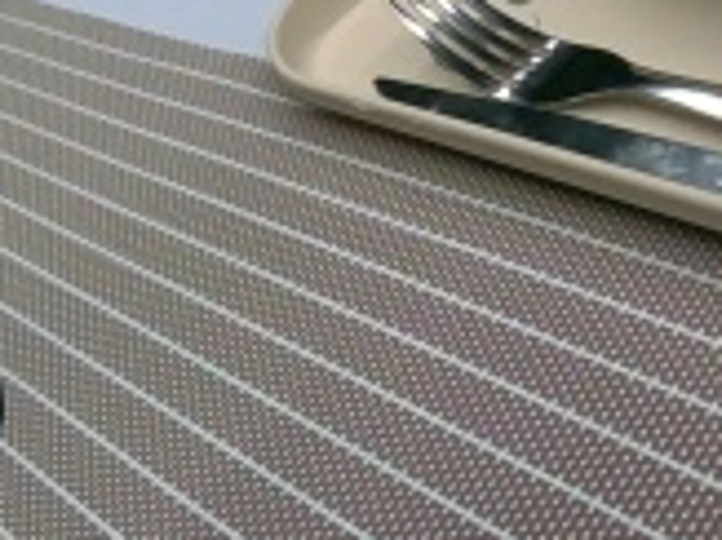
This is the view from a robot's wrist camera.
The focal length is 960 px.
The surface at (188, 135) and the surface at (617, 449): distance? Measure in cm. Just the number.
15.4
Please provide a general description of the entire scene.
A woven, greyish-brown surface resembling a placemat, with thin pale stripes running diagonally, fills most of the view. At the upper right, part of a cream tray holds a metal fork and a flat, dark, reflective utensil that resembles a knife. A pale area is visible beyond the woven surface at the upper left.
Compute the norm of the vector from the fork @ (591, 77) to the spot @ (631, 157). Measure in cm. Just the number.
3.1
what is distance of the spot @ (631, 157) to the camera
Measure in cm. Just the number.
19.9
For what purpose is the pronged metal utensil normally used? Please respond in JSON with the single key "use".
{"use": "picking up or holding food while eating"}
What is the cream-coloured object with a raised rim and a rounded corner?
A tray
